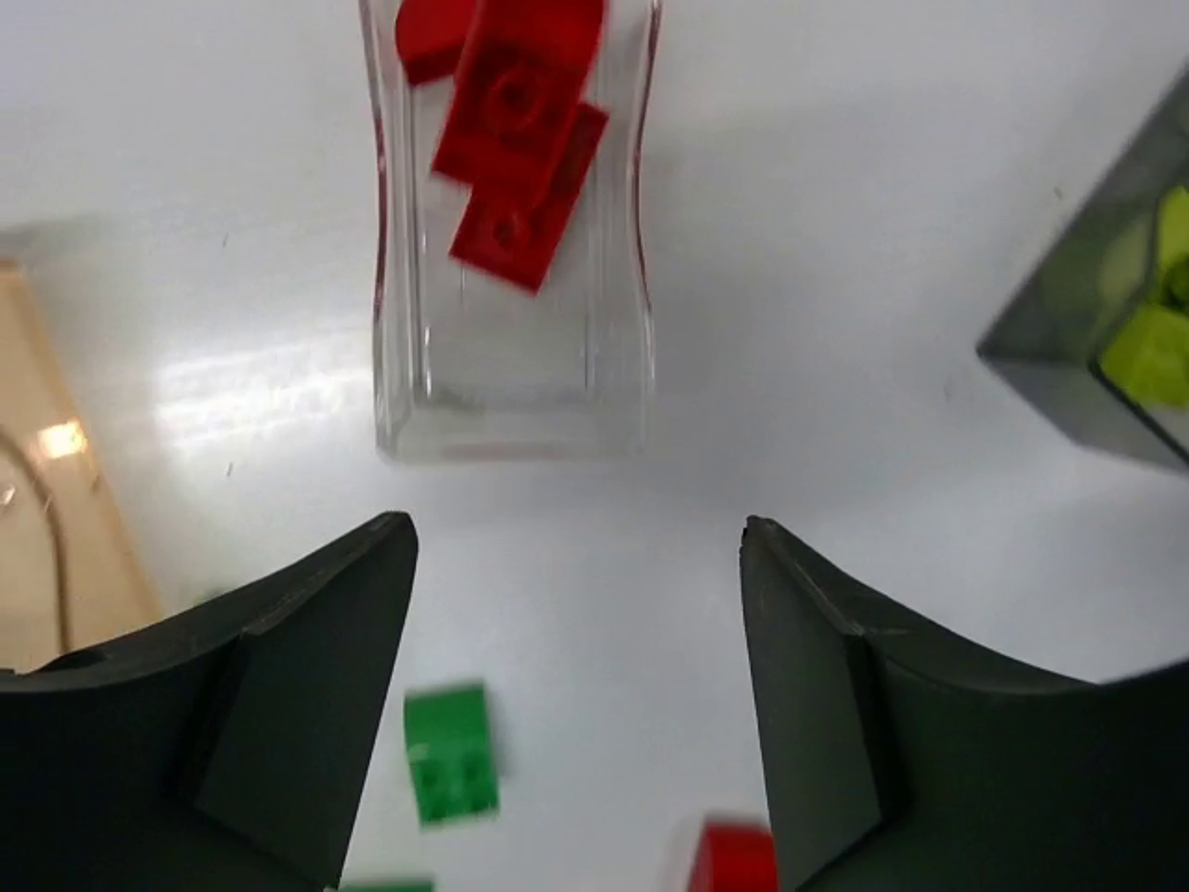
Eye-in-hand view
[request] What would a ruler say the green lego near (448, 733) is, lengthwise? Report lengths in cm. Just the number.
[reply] 4.8
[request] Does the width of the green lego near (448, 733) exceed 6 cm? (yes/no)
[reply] no
